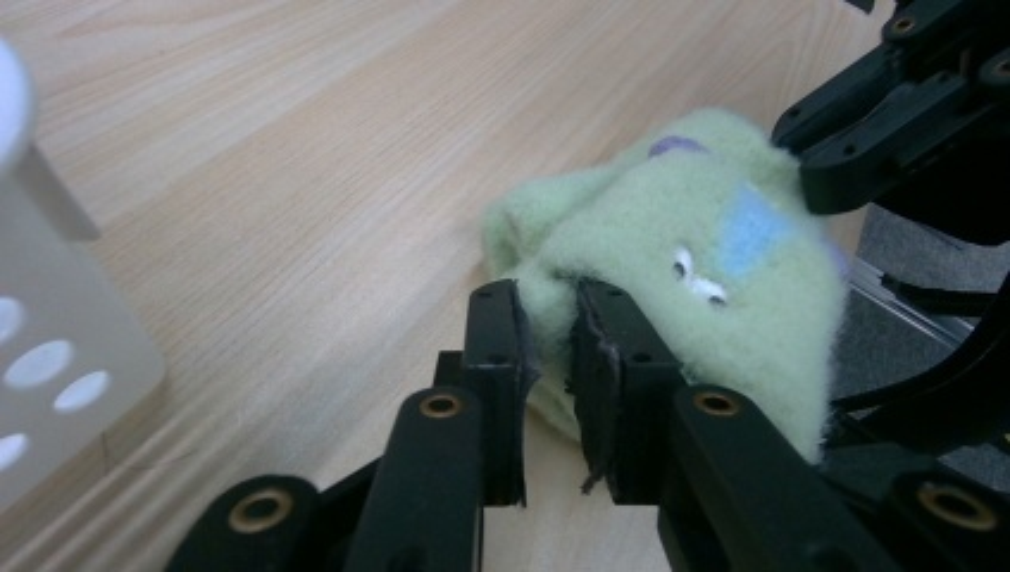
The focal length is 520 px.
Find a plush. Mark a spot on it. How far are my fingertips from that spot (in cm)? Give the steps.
Where the fingertips would meet: at (549, 320), depth: about 11.4 cm
Plush: at (668, 239), depth: about 9.9 cm
Forward = object depth - fingertip depth = 9.9 - 11.4 = -1.5 cm
Right of the fingertips: about 2.1 cm
Down from the fingertips: about -1.6 cm
Straight-line distance = sqrt(forward^2 + right^2 + down^2) = sqrt((-1.5)^2 + 2.1^2 + (-1.6)^2) = 3.0 cm
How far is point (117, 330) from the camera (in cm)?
9.2
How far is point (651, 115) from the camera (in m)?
0.209
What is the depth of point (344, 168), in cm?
16.3
